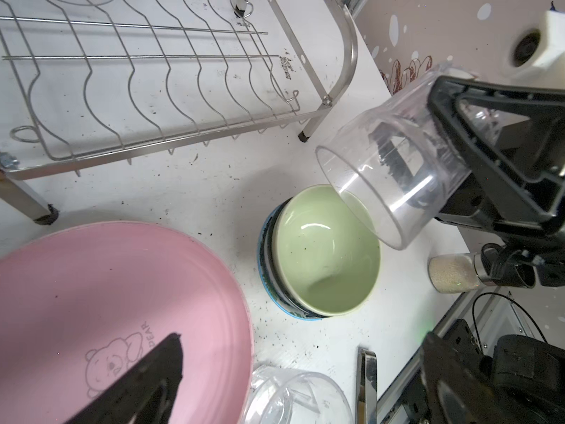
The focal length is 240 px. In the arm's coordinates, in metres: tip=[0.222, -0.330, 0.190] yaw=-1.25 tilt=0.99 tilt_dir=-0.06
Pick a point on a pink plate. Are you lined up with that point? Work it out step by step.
Pink plate: at (90, 293)
Going straight down, the gripper lands at: (215, 332)
Error right in the picture ≈ -0.097 m
Error up in the picture ≈ 0.027 m
Picture right, in the arm's axes = (cos(yaw), sin(yaw)) = (cos(-1.25), sin(-1.25)) = (0.315, -0.949)
Picture up, in the arm's axes = (-sin(yaw), cos(yaw)) = (0.949, 0.315)
Move = error right × picture right + error up × picture up = -0.097 × (0.315, -0.949) + 0.027 × (0.949, 0.315) = (-0.005, 0.101) m
Goal = tip + move = (0.222, -0.330) + (-0.005, 0.101) = (0.217, -0.229) m
Distance to move = √((-0.005)² + 0.101²) = 0.101 m
Lined up (within 0.02 m)? 0.101 ≥ 0.02, so no
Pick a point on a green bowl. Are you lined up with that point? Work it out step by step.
Green bowl: at (325, 253)
Going straight down, the gripper lands at: (215, 332)
Error right in the picture ≈ 0.108 m
Error up in the picture ≈ 0.074 m
Picture right, in the arm's axes = (cos(yaw), sin(yaw)) = (cos(-1.25), sin(-1.25)) = (0.315, -0.949)
Picture up, in the arm's axes = (-sin(yaw), cos(yaw)) = (0.949, 0.315)
Move = error right × picture right + error up × picture up = 0.108 × (0.315, -0.949) + 0.074 × (0.949, 0.315) = (0.104, -0.079) m
Goal = tip + move = (0.222, -0.330) + (0.104, -0.079) = (0.326, -0.409) m
Distance to move = √(0.104² + (-0.079)²) = 0.131 m
Lined up (within 0.02 m)? 0.131 ≥ 0.02, so no
